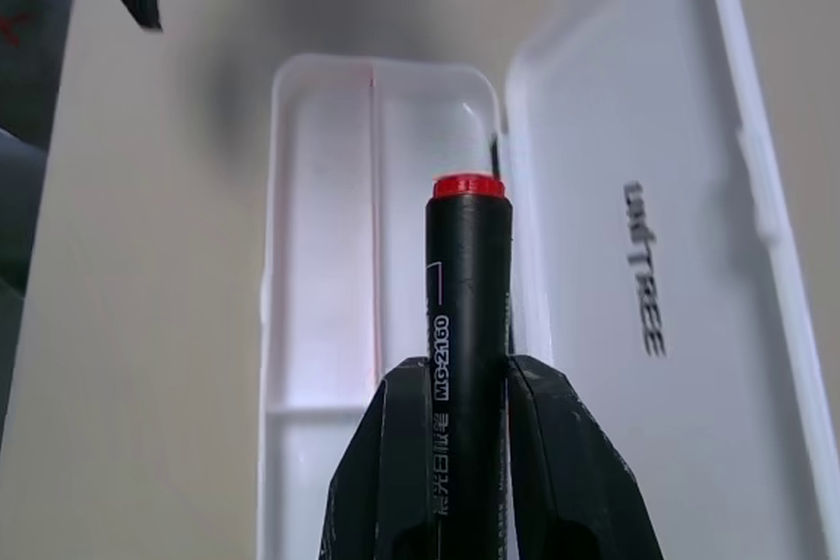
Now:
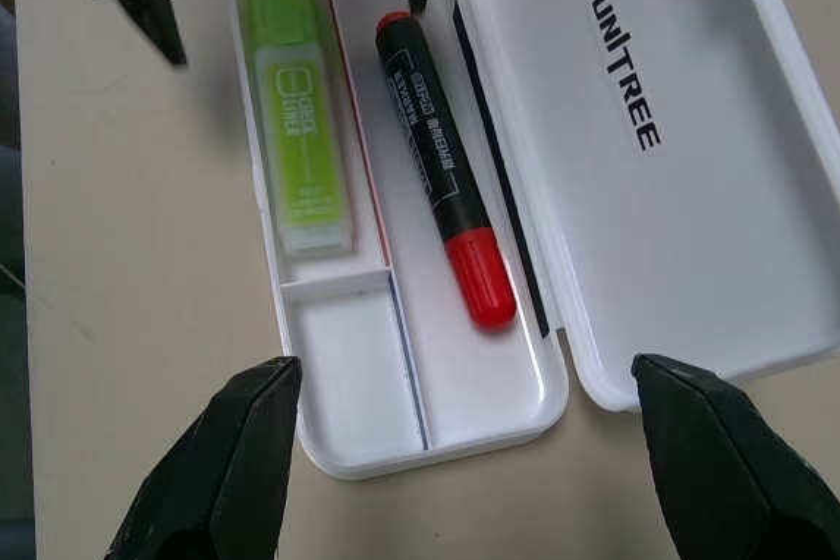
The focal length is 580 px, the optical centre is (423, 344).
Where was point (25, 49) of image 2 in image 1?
[65, 110]
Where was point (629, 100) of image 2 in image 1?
[643, 298]
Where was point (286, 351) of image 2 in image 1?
[262, 470]
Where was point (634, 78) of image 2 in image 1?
[650, 280]
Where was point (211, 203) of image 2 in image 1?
[217, 299]
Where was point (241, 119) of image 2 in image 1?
[262, 216]
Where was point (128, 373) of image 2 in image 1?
[100, 464]
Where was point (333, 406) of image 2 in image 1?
[297, 534]
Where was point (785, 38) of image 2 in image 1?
[797, 313]
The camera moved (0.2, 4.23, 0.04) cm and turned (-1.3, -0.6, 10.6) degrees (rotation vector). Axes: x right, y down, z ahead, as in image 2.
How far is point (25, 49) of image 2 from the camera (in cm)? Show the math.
Same point in image 1: (65, 110)
Lens distortion: small
With the camera's turn undone = (65, 110) rotated by (1.3, 0.6, -10.6) degrees = (32, 166)
Disparity in y = 166 - 49 = 117 px
Pixels from centre = 166 - 344 = -178 px
Depth = (focal length * move down - pixels from centre * move ahead) / disparity = (580 * 4.23 - (-178) * 0.04) / 117 = (2453.4 - (-7.12)) / 117 = 2460.52 / 117 = 21.0 cm
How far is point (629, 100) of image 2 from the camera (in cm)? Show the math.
Same point in image 1: (643, 298)
Lens distortion: small
With the camera's turn undone = (643, 298) rotated by (1.3, 0.6, -10.6) degrees = (637, 244)
Disparity in y = 244 - 100 = 144 px
Pixels from centre = 244 - 344 = -100 px
Depth = (focal length * move down - pixels from centre * move ahead) / disparity = (580 * 4.23 - (-100) * 0.04) / 144 = (2453.4 - (-4)) / 144 = 2457.4 / 144 = 17.1 cm
